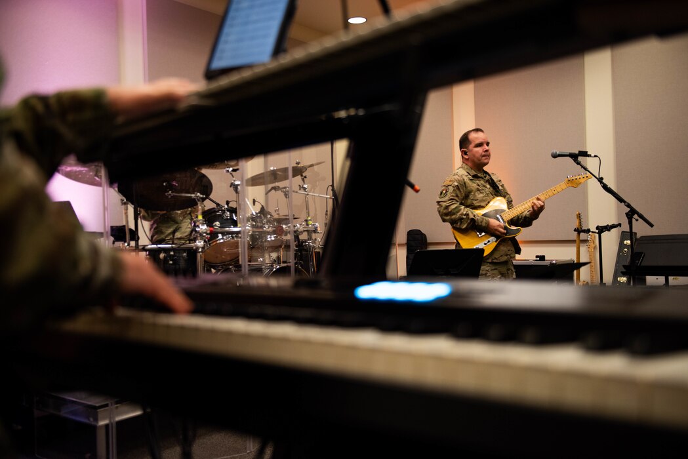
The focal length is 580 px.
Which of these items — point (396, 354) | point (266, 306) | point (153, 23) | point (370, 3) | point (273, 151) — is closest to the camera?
point (396, 354)

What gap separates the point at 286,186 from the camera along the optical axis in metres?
5.18

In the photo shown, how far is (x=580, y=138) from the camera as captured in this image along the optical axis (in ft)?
23.4

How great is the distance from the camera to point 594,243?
6727 mm

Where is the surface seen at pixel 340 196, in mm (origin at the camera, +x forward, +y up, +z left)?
(1667, 95, 11)

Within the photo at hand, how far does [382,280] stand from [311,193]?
4312 mm

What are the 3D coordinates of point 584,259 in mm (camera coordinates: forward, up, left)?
(7008, -358, -2888)

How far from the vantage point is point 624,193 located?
6758mm

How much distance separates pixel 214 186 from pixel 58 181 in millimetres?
1447

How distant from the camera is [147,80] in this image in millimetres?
4574

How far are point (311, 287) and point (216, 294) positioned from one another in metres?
0.19

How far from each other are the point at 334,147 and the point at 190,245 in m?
2.69

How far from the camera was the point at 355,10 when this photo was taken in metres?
7.89

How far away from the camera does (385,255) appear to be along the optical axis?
5.23ft

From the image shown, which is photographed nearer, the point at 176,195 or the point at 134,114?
the point at 134,114

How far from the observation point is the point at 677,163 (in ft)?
21.3

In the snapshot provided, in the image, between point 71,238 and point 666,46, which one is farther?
point 666,46

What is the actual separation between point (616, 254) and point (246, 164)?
424 centimetres

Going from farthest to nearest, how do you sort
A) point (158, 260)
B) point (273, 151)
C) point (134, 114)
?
point (158, 260)
point (273, 151)
point (134, 114)

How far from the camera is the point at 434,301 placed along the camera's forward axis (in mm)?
849

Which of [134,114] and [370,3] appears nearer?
[134,114]

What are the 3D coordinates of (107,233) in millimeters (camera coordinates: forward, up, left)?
(3080, -19, 1249)

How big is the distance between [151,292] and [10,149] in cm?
29
